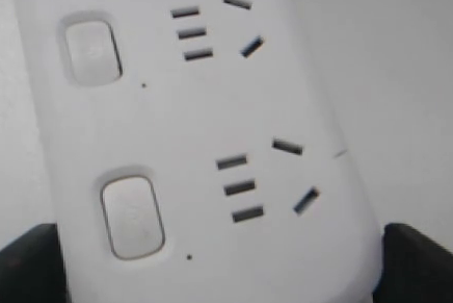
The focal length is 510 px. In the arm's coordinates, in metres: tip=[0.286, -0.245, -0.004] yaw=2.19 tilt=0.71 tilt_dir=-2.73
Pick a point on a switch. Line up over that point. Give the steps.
Switch: pixel (131, 217)
Spot straight below the gripper: (226, 282)
Gap right in the picture ≈ -0.022 m
Gap up in the picture ≈ 0.010 m
Picture right, in the arm's axes = (cos(yaw), sin(yaw)) = (cos(2.19), sin(2.19)) = (-0.580, 0.814)
Picture up, in the arm's axes = (-sin(yaw), cos(yaw)) = (-0.814, -0.580)
Move = gap right × picture right + gap up × picture up = -0.022 × (-0.580, 0.814) + 0.010 × (-0.814, -0.580) = (0.005, -0.024) m
Goal = tip + move = (0.286, -0.245) + (0.005, -0.024) = (0.291, -0.269) m
Length of the move = √(0.005² + (-0.024)²) = 0.025 m
Already lined up (within 0.02 m)? 0.025 ≥ 0.02, so no
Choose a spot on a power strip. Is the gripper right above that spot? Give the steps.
Power strip: pixel (200, 116)
Spot straight below the gripper: (226, 282)
Gap right in the picture ≈ -0.010 m
Gap up in the picture ≈ 0.031 m
Picture right, in the arm's axes = (cos(yaw), sin(yaw)) = (cos(2.19), sin(2.19)) = (-0.580, 0.814)
Picture up, in the arm's axes = (-sin(yaw), cos(yaw)) = (-0.814, -0.580)
Move = gap right × picture right + gap up × picture up = -0.010 × (-0.580, 0.814) + 0.031 × (-0.814, -0.580) = (-0.019, -0.026) m
Goal = tip + move = (0.286, -0.245) + (-0.019, -0.026) = (0.267, -0.271) m
Length of the move = √((-0.019)² + (-0.026)²) = 0.032 m
Lined up (within 0.02 m)? 0.032 ≥ 0.02, so no
